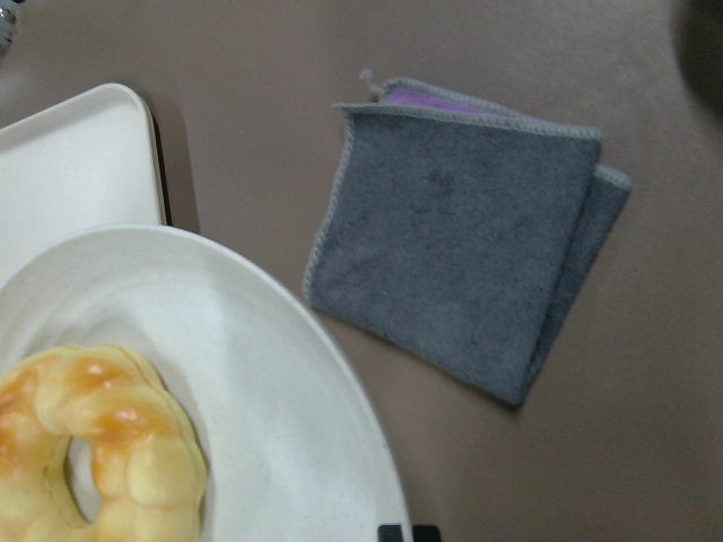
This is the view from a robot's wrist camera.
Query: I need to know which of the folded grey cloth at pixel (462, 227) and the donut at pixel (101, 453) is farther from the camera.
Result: folded grey cloth
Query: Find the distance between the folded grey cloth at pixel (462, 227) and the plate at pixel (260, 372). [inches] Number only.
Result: 5.1
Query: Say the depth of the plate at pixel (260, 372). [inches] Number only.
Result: 6.9
